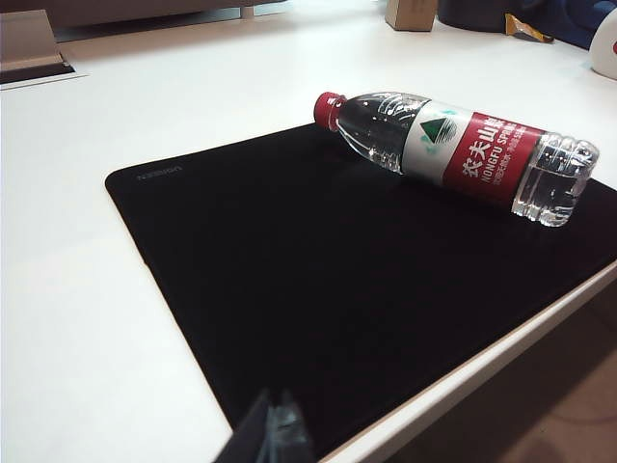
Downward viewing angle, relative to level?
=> 39 deg
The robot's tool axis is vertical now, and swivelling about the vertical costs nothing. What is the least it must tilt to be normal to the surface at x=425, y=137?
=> 56 deg
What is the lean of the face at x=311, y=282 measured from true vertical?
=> 89 deg
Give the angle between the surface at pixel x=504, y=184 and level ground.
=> 79 deg
